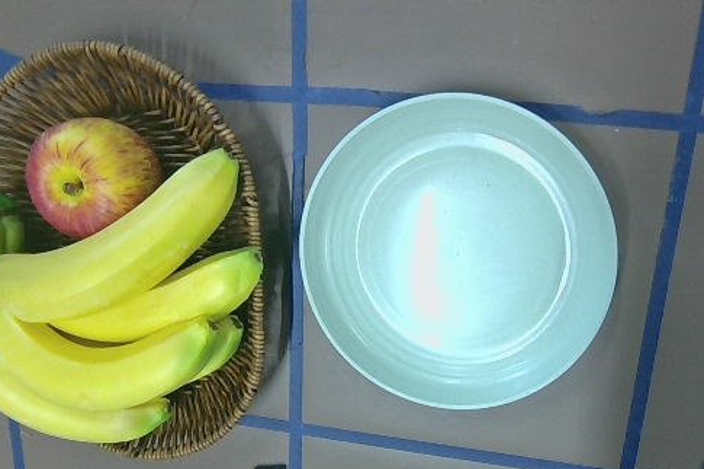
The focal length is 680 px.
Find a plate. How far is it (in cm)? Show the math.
Pixel: (459, 249)
Edges: (301, 251), (617, 251)
Size in the image = 617 - 301 = 316 px
Actual size ≈ 19.5 cm
Distance from the camera = focal length * actual size / size in the image = 680 * 19.5 / 316 = 42.0 cm
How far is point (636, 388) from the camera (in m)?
0.445
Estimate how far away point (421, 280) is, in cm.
44.0
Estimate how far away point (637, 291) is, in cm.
42.6
